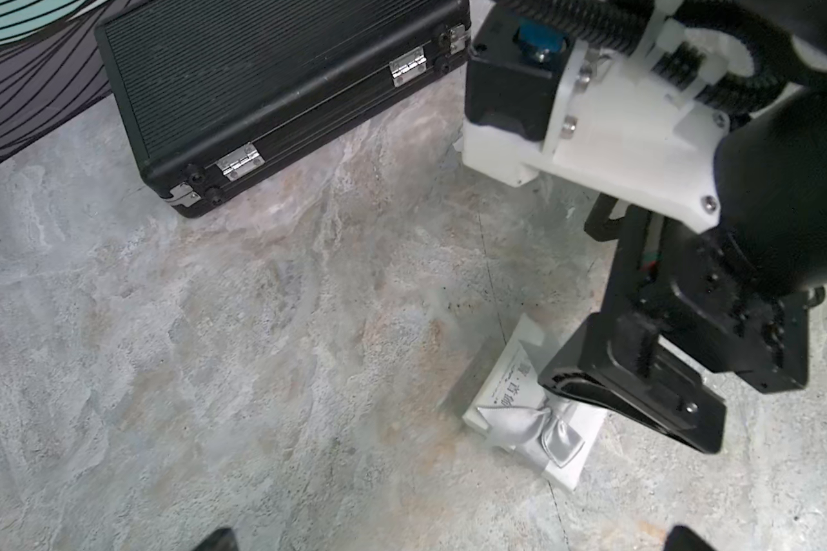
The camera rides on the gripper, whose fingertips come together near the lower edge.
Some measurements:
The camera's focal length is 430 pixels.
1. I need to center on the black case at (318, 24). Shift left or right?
left
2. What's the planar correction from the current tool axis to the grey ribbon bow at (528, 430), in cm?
4.6 cm right, 9.1 cm down
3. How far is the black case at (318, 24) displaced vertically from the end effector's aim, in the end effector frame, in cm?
11.3 cm up
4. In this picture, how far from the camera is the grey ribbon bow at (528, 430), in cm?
25.1 cm
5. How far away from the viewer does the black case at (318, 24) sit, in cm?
36.9 cm
